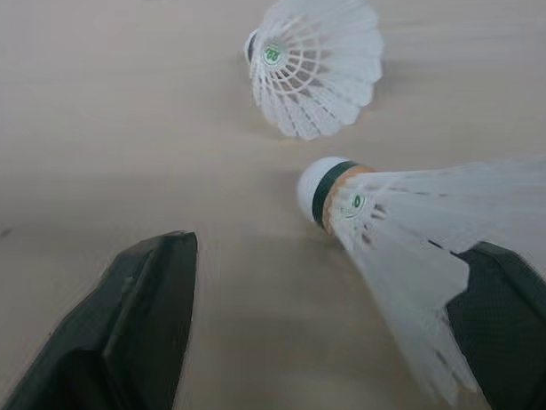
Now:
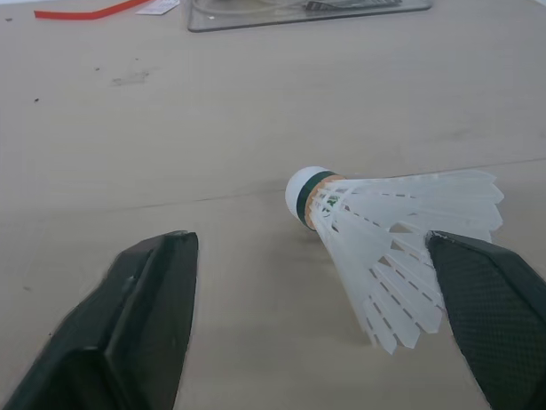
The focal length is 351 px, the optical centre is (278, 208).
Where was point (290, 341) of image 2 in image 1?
[224, 133]
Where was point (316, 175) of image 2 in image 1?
moved
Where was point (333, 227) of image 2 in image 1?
moved
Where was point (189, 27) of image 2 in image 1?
out of view
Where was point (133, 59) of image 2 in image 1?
out of view
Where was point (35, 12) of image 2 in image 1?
out of view
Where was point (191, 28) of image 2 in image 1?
out of view
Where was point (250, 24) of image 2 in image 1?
out of view
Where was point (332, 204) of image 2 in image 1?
moved
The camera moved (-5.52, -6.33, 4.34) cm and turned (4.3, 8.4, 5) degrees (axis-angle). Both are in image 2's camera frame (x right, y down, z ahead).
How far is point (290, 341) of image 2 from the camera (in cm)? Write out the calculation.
In image 1: (224, 133)
Lens distortion: small
Corrected for the turn = (224, 133) rotated by (-4.3, -8.4, -5) degrees = (165, 165)
Shift in y = 165 - 341 = -176 px
Pixels from centre = 165 - 208 = -43 px
Depth = (focal length × move down - pixels from centre × move ahead) / shift = (351 × (-6.33) - (-43) × 4.34) / (-176) = (-2221.83 - (-186.62)) / (-176) = -2035.21 / (-176) = 11.6 cm
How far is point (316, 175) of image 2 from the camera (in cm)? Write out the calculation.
In image 1: it moved, so can't triangulate
Depth by eye ≈ 14.3 cm
